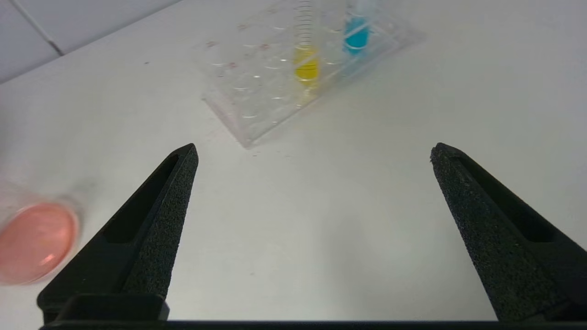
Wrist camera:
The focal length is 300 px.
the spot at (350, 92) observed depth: 35 cm
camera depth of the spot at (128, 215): 8 cm
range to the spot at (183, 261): 26 cm
